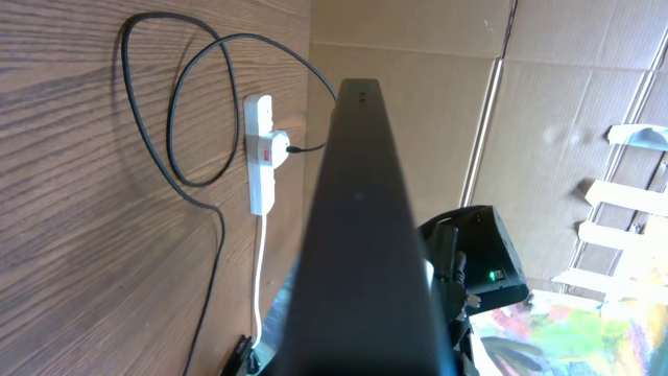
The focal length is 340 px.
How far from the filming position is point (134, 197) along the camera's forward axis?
0.31 metres

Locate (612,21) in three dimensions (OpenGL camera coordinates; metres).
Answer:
(0.580, 0.350, -0.703)

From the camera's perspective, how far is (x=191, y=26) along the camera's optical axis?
14.25 inches

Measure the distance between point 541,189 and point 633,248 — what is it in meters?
0.28

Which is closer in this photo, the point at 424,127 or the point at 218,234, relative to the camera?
the point at 218,234

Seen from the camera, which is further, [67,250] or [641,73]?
[641,73]

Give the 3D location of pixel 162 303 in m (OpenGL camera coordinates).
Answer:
(-0.193, -0.128, -0.377)

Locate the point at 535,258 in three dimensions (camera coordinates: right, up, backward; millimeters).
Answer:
(543, -188, -910)

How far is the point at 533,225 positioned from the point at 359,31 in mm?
659

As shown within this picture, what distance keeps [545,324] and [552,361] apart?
0.15 metres

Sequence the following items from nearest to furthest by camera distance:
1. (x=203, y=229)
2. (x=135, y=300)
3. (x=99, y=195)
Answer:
(x=99, y=195) < (x=135, y=300) < (x=203, y=229)

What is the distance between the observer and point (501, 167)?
842 millimetres

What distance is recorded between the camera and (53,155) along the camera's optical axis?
0.23 meters

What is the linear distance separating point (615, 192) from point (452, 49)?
52.7cm

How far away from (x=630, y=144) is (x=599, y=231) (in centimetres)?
22.4

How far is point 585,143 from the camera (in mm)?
788

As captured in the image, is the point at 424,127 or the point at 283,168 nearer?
the point at 283,168

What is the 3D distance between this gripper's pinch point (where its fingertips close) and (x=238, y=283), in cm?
53.1

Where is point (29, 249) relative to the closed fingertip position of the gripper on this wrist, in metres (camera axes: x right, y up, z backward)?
(-0.204, -0.007, -0.130)

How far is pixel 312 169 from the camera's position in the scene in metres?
0.93

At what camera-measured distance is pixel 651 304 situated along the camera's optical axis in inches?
35.29

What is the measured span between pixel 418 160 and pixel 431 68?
22.5cm

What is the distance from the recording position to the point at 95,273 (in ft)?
0.92

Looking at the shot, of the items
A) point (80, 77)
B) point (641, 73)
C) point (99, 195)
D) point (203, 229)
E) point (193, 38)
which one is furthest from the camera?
point (641, 73)

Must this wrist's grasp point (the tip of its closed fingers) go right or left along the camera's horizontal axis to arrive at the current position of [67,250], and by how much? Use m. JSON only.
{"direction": "left", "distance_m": 0.200}

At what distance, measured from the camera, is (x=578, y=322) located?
0.96 metres

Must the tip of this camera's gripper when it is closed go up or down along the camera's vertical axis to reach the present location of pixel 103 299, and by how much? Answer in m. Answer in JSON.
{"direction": "down", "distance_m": 0.063}
